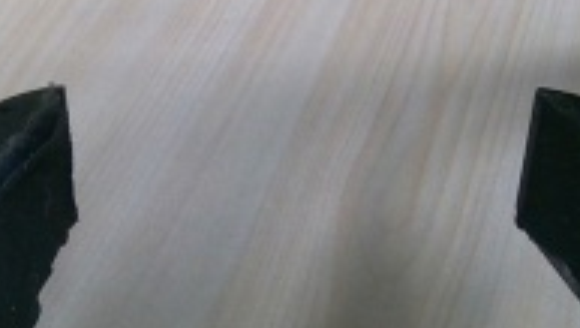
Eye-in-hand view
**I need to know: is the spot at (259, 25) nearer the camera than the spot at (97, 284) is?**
No

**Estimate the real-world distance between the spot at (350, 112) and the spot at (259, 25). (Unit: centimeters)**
4.6cm

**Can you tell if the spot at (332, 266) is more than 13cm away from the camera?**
Yes

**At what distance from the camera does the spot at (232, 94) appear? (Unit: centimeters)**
20.3cm

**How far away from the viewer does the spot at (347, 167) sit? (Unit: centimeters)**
19.0cm

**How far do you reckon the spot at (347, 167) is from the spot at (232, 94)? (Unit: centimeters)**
4.3cm

